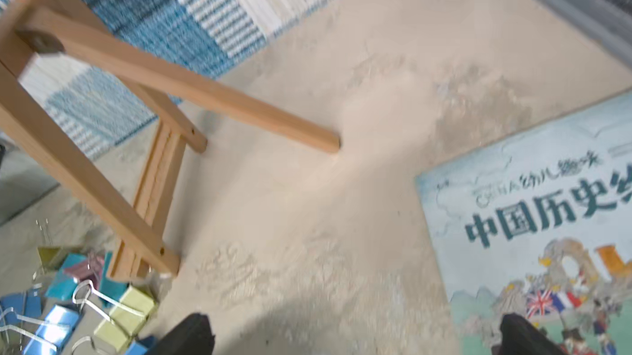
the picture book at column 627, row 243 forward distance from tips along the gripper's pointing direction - 8.2 cm
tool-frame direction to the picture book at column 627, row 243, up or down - down
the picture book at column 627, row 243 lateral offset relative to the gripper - 16.4 cm to the right
